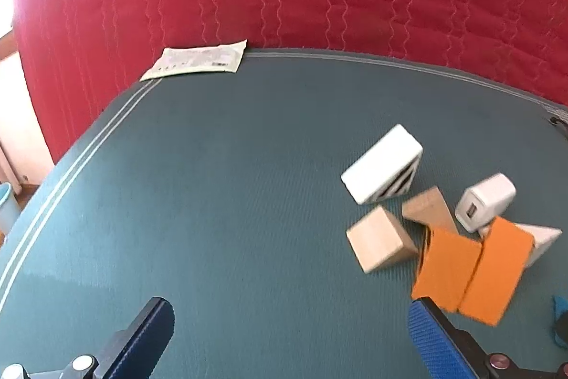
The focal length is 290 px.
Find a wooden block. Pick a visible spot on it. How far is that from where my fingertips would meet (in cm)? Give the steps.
Where the fingertips would meet: at (291, 290), depth ≈ 13.1 cm
Wooden block: at (380, 242), depth ≈ 16.1 cm
Forward = object depth - fingertip depth = 16.1 - 13.1 = 3.0 cm
Right of the fingertips ≈ 5.0 cm
Down from the fingertips ≈ -1.9 cm
Total distance = √(forward² + right² + down²) = √(3.0² + 5.0² + (-1.9)²) = 6.1 cm
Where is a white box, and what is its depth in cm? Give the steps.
Position in the image: (381, 165)
Edges: (368, 150), (405, 192)
Span in the image = √((405 - 368)² + (192 - 150)²) = 56 px
True span ≈ 3.9 cm
Distance = focal length × true span / span in the image = 290 × 3.9 / 56 = 20.2 cm
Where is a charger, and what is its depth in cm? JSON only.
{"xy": [485, 201], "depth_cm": 15.9}
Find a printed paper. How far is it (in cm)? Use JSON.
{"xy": [195, 63], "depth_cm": 36.3}
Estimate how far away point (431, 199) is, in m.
0.163
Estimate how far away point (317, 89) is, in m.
0.311
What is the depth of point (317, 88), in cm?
31.3
